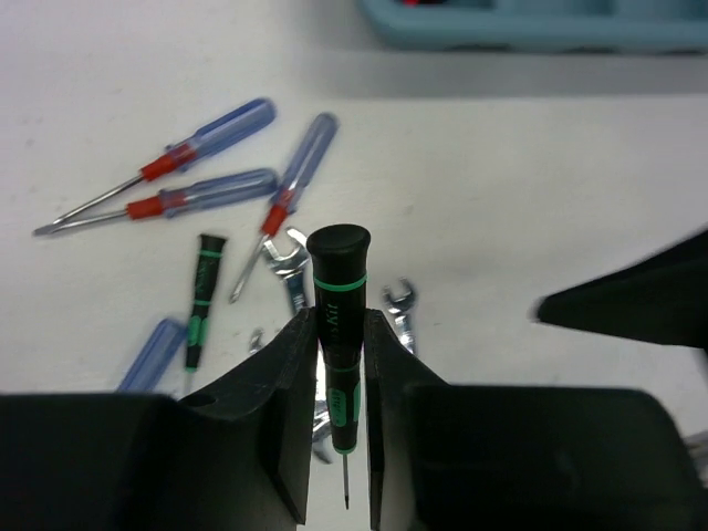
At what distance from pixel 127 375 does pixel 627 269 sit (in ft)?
0.974

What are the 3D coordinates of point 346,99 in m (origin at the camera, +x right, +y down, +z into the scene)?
(-0.008, -0.137, 0.342)

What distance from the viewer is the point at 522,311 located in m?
0.393

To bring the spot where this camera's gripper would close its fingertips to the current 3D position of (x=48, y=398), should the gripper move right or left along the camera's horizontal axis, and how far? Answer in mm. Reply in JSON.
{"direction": "left", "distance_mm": 19}

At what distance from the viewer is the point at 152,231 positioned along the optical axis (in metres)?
0.300

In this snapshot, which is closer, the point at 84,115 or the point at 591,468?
the point at 591,468

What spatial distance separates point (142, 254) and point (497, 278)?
288 mm

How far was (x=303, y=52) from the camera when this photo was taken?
1.086ft

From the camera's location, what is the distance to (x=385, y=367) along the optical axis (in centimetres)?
9.2

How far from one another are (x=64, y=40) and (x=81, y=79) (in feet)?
0.085

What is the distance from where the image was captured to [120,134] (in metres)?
0.293

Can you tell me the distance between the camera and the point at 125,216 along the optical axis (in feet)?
0.966

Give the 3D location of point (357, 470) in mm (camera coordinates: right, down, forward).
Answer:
(1, 160, 345)

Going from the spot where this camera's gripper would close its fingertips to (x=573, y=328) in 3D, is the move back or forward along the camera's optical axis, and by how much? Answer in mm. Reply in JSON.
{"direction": "forward", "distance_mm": 46}

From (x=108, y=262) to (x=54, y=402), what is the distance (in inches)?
11.66

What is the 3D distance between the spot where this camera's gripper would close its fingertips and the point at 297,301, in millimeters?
184

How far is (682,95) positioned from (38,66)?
581mm

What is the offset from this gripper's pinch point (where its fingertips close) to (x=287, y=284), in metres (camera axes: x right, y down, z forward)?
(-0.047, -0.006, 0.177)

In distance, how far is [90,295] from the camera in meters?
0.288

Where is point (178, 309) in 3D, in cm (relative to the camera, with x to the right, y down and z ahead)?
(-12.6, 2.7, 30.5)

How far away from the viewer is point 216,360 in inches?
12.32

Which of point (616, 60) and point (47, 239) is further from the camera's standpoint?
point (616, 60)

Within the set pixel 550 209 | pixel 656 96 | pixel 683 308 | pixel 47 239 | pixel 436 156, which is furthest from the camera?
pixel 656 96

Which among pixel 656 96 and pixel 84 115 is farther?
pixel 656 96

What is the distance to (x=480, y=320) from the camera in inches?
14.94

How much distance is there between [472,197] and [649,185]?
211 millimetres

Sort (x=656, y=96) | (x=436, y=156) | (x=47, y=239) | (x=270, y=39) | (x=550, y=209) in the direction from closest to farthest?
1. (x=47, y=239)
2. (x=270, y=39)
3. (x=436, y=156)
4. (x=550, y=209)
5. (x=656, y=96)
